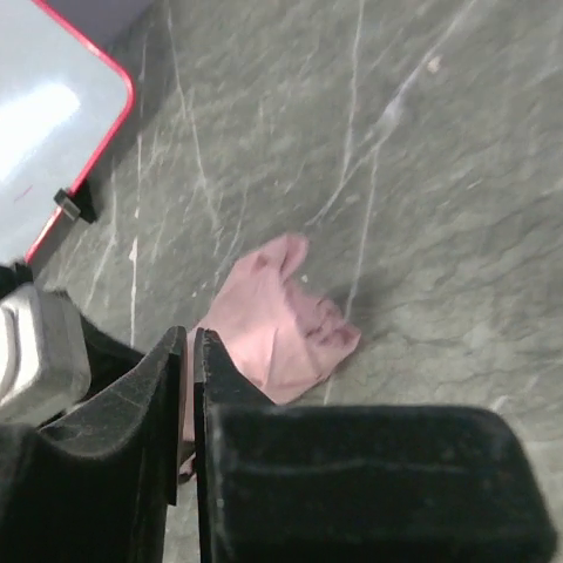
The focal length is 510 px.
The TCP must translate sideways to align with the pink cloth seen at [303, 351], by 5.4 cm to the right.
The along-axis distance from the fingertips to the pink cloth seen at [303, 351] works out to 6.1 cm.
